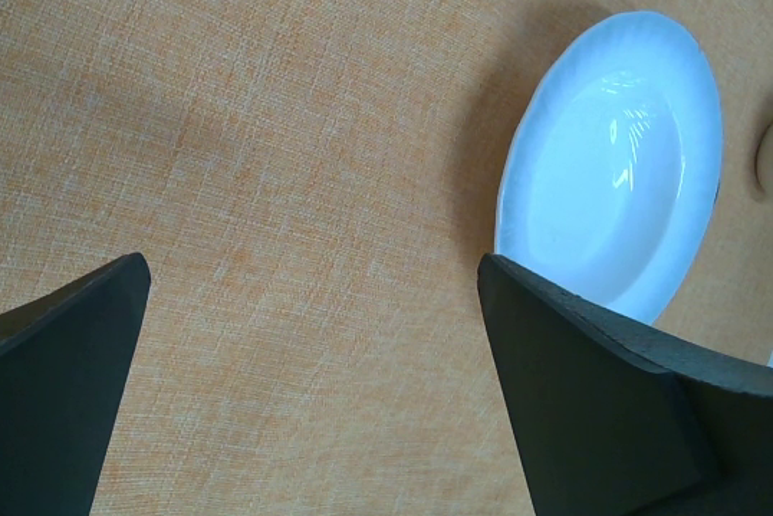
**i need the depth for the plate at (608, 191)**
357 millimeters

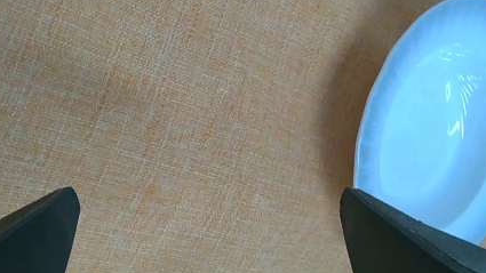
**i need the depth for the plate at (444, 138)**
357 millimeters

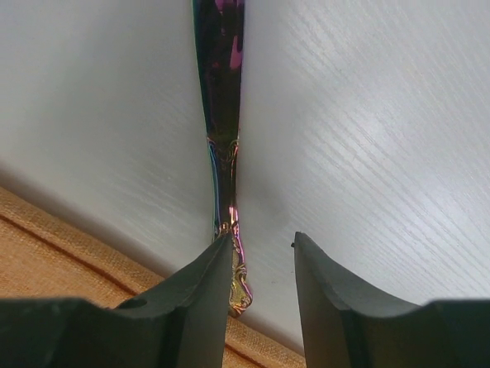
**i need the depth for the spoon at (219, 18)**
115 millimeters

